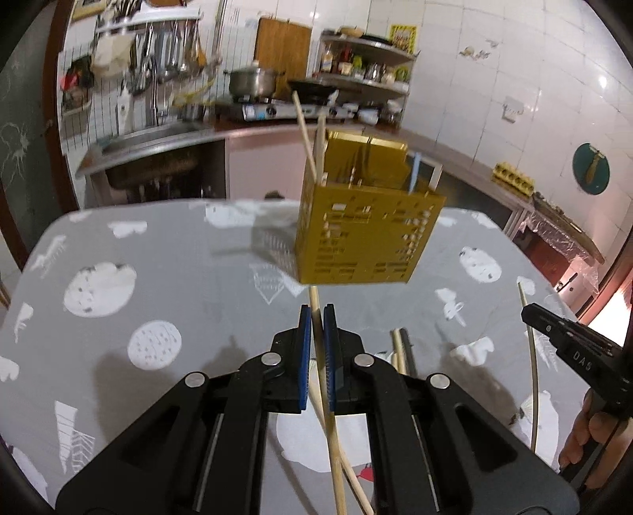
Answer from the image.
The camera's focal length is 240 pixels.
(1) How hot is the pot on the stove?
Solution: I can't tell the pot's temperature from a photo.
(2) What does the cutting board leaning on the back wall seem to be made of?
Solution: Wood, by the look of it.
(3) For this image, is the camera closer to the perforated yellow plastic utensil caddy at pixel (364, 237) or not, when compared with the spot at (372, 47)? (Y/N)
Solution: Y
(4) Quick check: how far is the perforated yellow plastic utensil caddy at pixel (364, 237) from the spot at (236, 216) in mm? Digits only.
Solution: 209
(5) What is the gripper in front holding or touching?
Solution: It seems to have a thin, light-coloured stick between its jaws.
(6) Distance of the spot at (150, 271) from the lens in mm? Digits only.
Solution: 256
